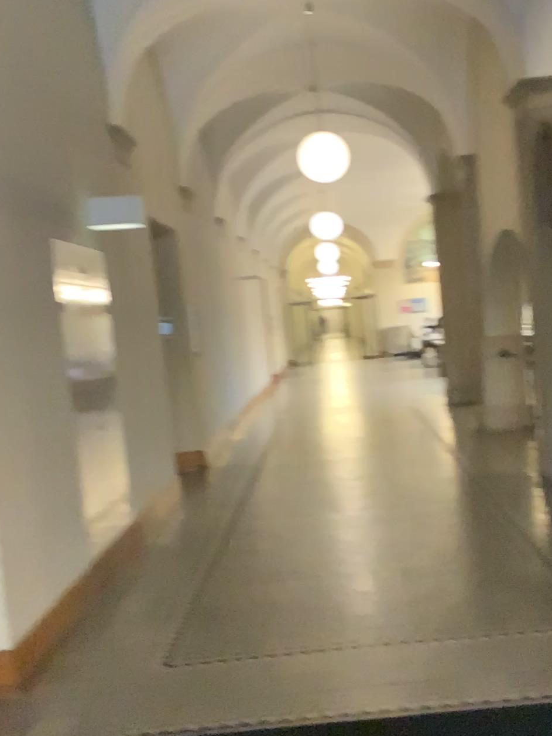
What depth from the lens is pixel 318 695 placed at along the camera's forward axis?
150 inches

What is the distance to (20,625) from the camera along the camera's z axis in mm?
4524

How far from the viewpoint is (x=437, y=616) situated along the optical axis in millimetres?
4572

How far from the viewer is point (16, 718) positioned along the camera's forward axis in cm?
400

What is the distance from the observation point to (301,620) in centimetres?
473

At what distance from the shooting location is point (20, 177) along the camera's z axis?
4.95 meters

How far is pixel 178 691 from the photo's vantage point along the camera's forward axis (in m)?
4.05

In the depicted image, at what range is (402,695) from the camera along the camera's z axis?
12.2 ft
